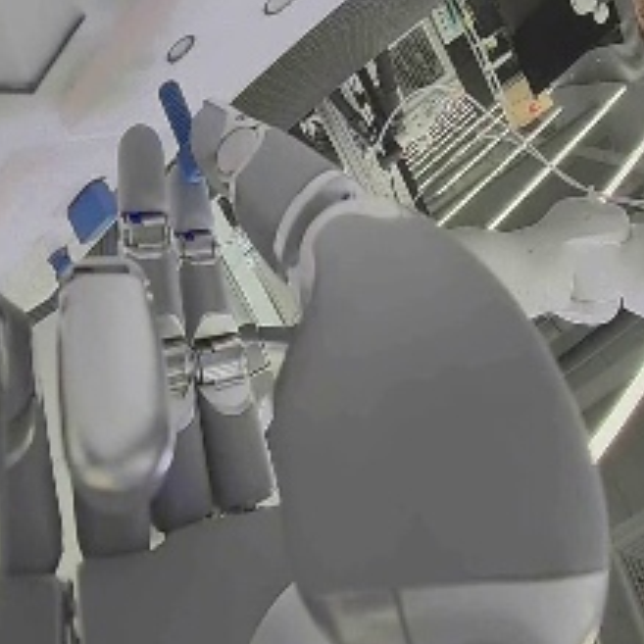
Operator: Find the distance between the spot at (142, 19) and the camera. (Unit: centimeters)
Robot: 9.2
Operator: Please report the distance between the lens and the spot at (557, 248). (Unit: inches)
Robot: 15.7
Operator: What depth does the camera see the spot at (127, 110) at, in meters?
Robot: 0.135
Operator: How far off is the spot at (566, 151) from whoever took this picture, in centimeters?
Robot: 330.2
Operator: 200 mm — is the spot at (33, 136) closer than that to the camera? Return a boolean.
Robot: true
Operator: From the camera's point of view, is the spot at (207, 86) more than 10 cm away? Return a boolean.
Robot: true
